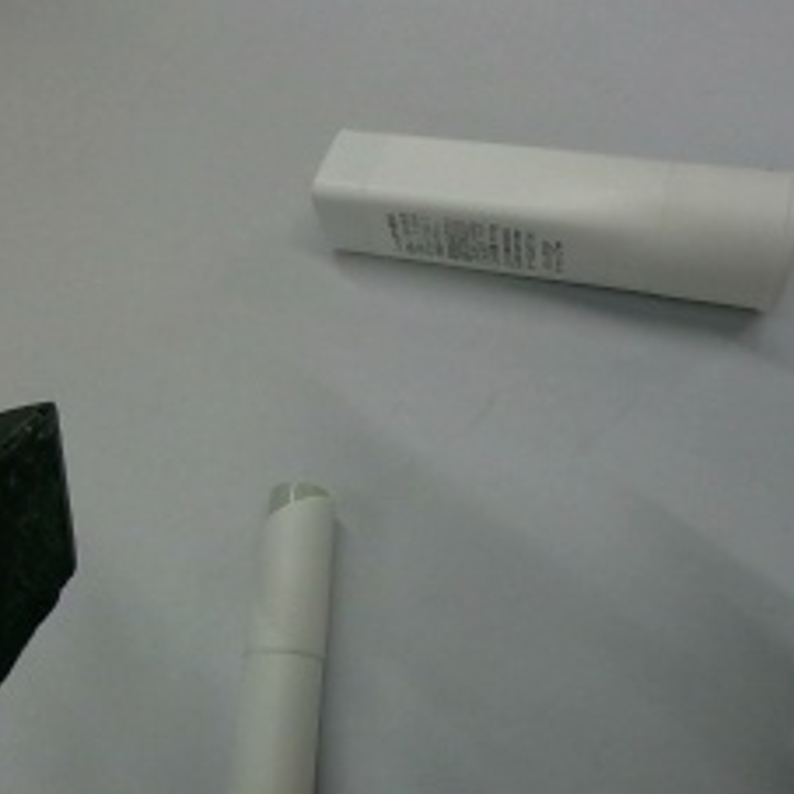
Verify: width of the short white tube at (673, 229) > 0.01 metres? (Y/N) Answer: Y.
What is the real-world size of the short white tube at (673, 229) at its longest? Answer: Roughly 0.086 metres.
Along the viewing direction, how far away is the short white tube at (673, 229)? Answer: Roughly 0.129 metres.
